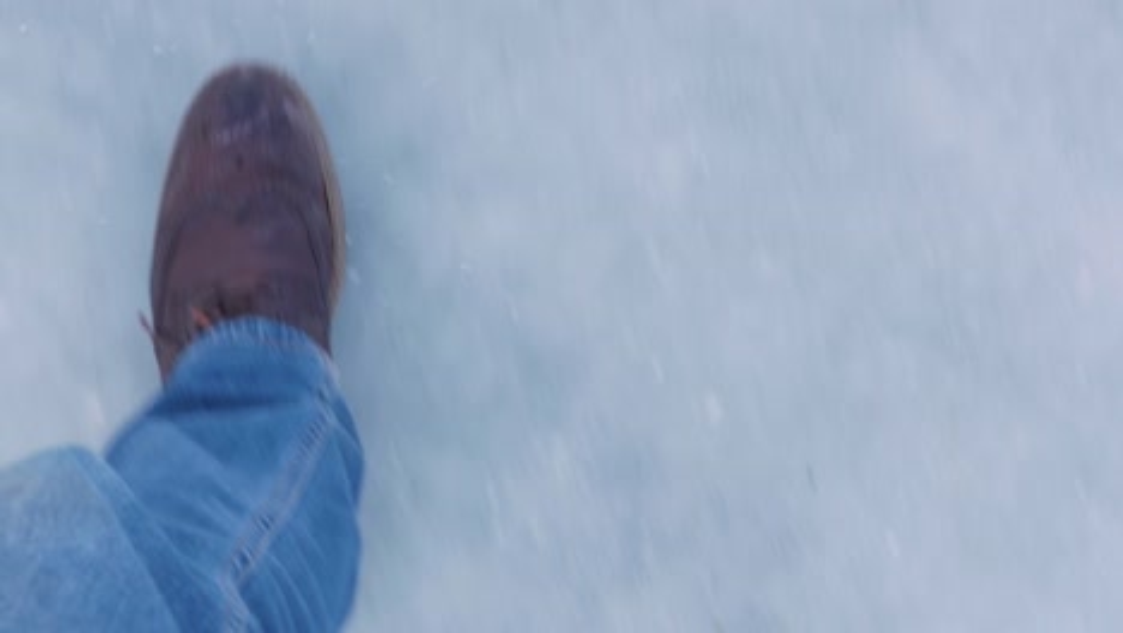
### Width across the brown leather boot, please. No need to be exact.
11 centimeters

